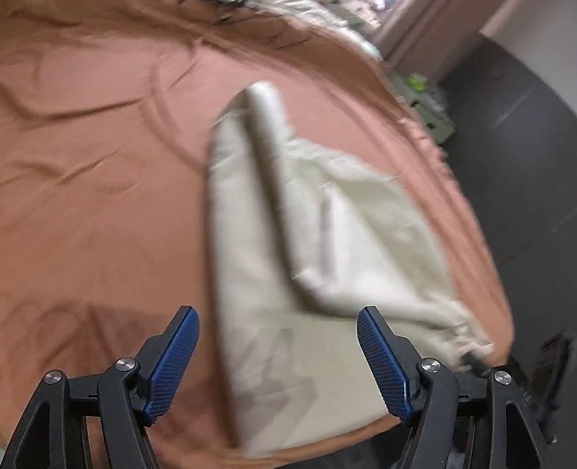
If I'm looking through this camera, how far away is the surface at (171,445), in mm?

Approx. 157 mm

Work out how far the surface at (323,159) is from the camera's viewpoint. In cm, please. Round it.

Approx. 39 cm

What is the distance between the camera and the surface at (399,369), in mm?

Approx. 77 mm

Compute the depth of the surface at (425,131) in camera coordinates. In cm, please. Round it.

Approx. 94 cm

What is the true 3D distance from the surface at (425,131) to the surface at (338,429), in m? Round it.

Approx. 1.07 m

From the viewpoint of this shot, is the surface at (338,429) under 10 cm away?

No

